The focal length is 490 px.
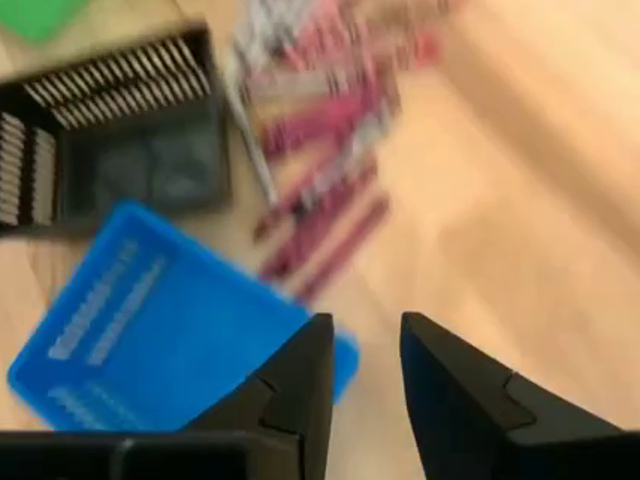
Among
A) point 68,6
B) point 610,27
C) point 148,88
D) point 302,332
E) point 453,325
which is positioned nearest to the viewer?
point 302,332

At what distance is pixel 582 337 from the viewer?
243mm

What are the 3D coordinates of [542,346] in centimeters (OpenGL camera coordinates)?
(11.5, -5.5, -24.6)

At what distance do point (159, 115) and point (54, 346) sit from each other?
17.0 cm

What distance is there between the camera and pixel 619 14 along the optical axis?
0.947 ft

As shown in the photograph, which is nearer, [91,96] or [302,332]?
[302,332]

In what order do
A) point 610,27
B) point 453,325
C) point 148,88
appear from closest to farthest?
point 453,325, point 610,27, point 148,88

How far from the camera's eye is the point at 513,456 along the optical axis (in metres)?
0.058

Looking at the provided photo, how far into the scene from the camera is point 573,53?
0.288 metres

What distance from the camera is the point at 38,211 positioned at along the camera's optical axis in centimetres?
32.2

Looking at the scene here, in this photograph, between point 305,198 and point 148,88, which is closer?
point 305,198

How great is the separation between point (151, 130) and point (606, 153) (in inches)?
11.39

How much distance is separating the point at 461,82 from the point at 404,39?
50 millimetres

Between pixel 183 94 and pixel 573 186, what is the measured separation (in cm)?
25.3

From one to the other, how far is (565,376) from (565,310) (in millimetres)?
33

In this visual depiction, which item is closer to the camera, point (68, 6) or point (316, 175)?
point (316, 175)

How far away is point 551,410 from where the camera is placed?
63 millimetres

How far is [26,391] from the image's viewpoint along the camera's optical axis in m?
0.242

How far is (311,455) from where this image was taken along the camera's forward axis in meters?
0.072

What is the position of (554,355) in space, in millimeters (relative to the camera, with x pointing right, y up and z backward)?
(120, -59, -244)

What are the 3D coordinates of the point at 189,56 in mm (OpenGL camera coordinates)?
(-82, 116, -307)

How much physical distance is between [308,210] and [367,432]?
130 millimetres

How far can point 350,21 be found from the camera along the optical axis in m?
0.329
